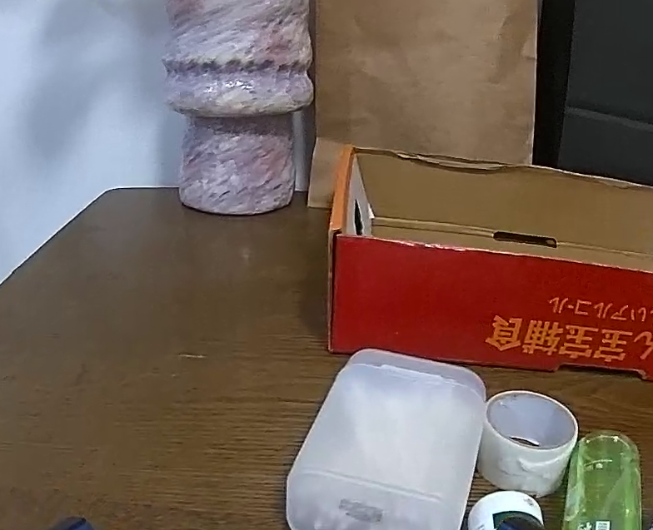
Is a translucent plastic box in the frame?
Yes.
